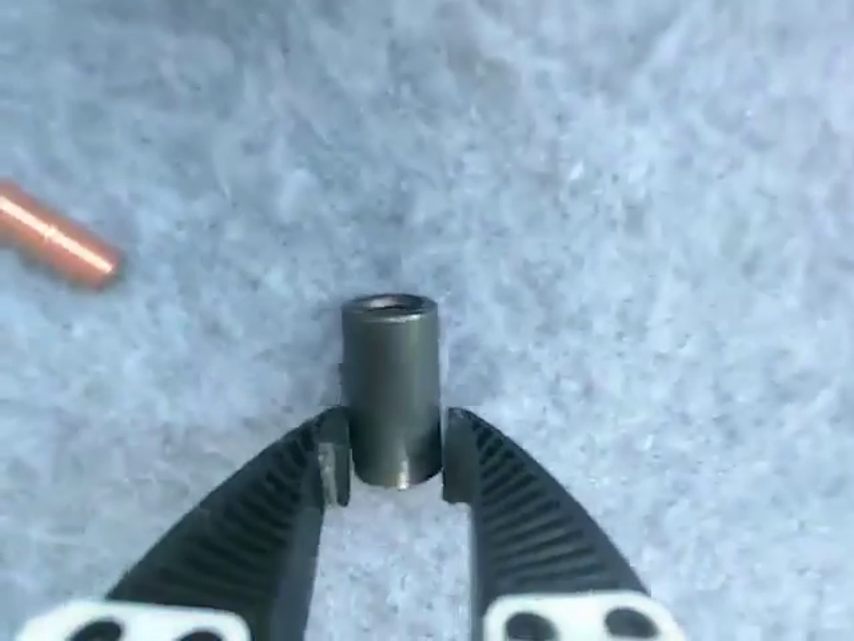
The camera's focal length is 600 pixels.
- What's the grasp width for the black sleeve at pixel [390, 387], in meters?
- 0.018 m, roughly.
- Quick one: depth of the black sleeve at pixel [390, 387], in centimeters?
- Roughly 10.8 cm.
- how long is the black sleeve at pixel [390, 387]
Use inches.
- I'd put the black sleeve at pixel [390, 387] at 1.5 in.
